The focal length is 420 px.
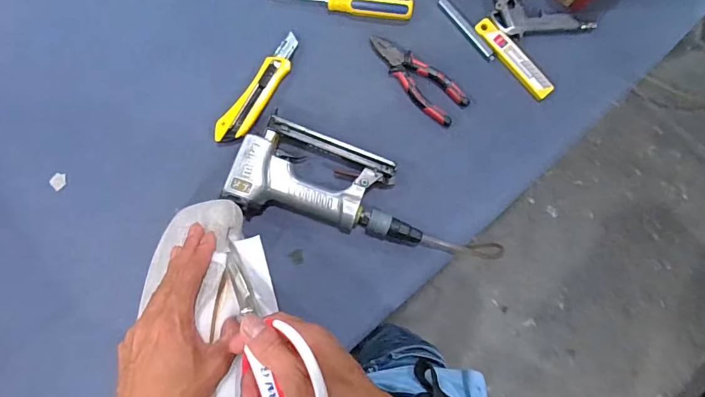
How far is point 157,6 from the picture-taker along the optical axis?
1.829 ft

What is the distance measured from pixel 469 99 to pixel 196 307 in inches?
16.88

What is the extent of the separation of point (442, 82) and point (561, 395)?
1121mm

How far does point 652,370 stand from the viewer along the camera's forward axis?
4.014 feet

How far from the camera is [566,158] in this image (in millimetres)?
1360

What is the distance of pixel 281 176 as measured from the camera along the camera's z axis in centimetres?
52.6

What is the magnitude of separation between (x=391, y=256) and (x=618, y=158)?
1.089 m

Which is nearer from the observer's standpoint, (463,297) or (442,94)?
(442,94)

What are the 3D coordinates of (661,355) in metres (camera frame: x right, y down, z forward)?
(0.907, 0.460, 1.233)

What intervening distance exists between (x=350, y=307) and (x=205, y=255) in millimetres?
235

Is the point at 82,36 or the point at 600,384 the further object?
the point at 600,384

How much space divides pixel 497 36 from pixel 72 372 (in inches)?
28.13

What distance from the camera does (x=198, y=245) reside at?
0.381 m

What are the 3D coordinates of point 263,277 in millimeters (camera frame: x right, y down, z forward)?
(-79, 70, 374)

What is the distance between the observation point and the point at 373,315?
554mm

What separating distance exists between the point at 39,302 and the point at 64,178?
0.161m

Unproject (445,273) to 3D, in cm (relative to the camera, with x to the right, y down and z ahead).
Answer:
(27.5, 22.1, 124.3)

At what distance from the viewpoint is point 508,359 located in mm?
1254

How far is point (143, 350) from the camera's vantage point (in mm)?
325

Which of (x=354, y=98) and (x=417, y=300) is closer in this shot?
(x=354, y=98)

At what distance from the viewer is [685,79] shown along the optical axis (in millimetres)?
1342
